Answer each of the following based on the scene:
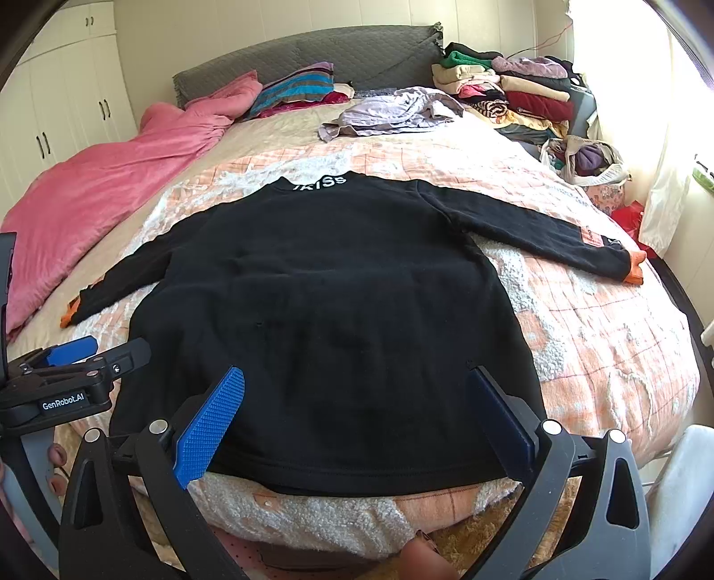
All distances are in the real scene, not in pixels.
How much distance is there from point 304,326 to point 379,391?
0.09 metres

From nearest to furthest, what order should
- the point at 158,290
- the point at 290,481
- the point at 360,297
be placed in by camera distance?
the point at 290,481, the point at 360,297, the point at 158,290

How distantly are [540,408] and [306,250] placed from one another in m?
0.30

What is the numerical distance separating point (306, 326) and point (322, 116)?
1.26 m

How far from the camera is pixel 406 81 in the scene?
1572mm

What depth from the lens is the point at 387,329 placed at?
0.769 ft

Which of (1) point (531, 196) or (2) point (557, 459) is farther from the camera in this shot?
(1) point (531, 196)

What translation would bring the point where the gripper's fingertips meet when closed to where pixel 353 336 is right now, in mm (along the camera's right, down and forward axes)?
(-3, 1, 103)

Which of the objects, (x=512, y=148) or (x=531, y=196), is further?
(x=512, y=148)

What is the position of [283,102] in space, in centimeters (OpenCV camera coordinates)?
(-46.8, -124.8, 143.8)

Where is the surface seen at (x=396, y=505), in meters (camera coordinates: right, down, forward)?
(0.031, 0.157, 0.156)

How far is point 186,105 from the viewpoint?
61.35 inches

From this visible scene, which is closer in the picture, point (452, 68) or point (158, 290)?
point (158, 290)

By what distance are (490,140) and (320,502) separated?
92.3cm

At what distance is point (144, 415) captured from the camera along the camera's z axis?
7.68 inches

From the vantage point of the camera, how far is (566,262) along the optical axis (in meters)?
0.27

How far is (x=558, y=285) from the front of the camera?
0.25 meters

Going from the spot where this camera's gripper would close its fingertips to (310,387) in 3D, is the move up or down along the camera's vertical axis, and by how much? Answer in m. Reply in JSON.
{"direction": "down", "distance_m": 0.040}

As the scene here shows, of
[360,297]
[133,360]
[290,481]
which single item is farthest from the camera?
[360,297]

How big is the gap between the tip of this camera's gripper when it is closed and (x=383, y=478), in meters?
0.10

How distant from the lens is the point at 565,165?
1015 mm

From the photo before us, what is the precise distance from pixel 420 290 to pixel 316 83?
1.78 m

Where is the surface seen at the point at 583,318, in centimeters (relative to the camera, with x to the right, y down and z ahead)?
(24.9, 2.8, 22.0)

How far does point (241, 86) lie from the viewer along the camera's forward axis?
1.39 metres

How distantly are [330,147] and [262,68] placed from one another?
1.70 m

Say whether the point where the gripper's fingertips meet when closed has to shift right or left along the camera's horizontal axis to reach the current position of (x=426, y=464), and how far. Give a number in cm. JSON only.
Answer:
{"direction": "right", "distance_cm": 5.1}

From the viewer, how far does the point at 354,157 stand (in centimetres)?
56.0
